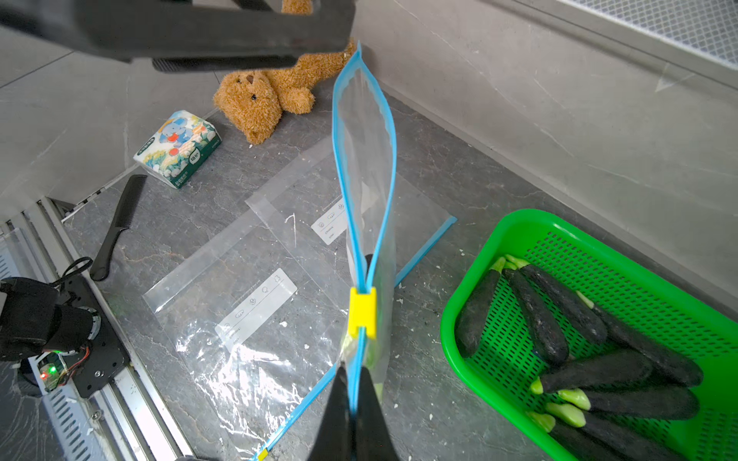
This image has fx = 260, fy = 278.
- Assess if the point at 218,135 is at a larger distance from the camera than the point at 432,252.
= Yes
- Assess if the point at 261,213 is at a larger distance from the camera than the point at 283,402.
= Yes
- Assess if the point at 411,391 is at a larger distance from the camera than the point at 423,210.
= No
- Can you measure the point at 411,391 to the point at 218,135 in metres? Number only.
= 0.60
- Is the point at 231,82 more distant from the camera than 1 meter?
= No
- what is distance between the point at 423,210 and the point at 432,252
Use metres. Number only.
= 0.08
